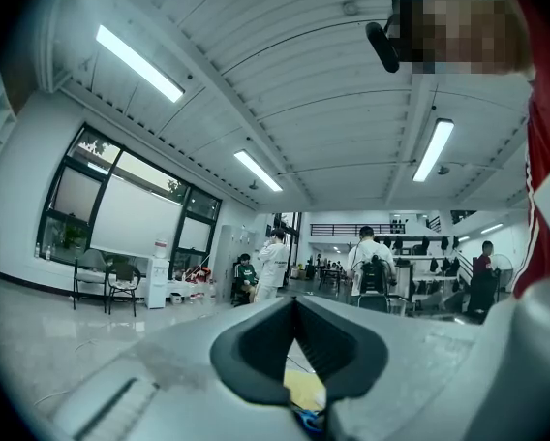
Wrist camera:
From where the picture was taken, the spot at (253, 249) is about 384 cm away.
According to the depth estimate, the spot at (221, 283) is 298 cm from the camera.
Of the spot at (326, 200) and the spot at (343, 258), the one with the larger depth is the spot at (343, 258).
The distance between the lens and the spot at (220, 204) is 380 cm.
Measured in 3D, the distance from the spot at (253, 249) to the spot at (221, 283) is 121 cm.
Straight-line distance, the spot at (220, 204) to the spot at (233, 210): 41 cm.
